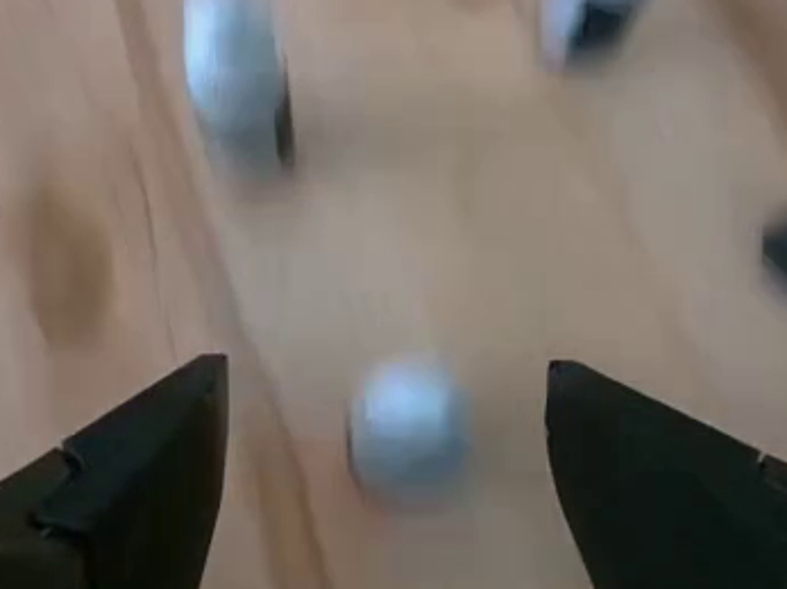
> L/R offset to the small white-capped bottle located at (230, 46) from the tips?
left: 2.7 centimeters
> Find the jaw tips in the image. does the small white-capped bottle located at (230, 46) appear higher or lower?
higher
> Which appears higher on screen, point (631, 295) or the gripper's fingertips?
point (631, 295)
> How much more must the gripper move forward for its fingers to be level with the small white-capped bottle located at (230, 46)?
2.8 centimeters
